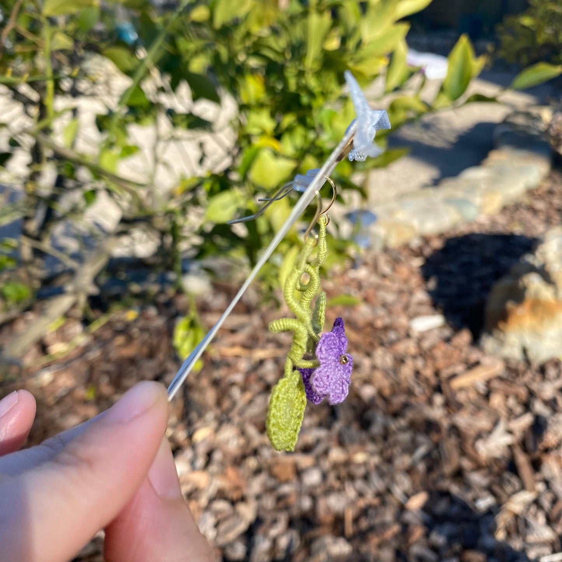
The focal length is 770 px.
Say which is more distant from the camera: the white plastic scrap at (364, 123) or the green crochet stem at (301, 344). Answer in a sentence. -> The green crochet stem, it's more distant.
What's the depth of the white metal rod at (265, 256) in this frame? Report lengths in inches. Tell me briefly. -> Roughly 5.6 inches from the viewpoint.
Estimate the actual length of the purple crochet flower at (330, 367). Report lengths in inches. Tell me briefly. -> Roughly 0.7 inches.
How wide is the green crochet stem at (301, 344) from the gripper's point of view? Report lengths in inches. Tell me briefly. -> Approximately 0.4 inches.
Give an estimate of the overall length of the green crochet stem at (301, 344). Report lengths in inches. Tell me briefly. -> Estimated 2.1 inches.
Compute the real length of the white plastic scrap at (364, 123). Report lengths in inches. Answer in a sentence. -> I'd put the white plastic scrap at (364, 123) at 0.6 inches.
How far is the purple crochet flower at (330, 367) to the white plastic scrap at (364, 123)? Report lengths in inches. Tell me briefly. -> About 2.1 inches.
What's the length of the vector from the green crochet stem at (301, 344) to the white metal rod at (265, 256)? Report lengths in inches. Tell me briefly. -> roughly 1.2 inches
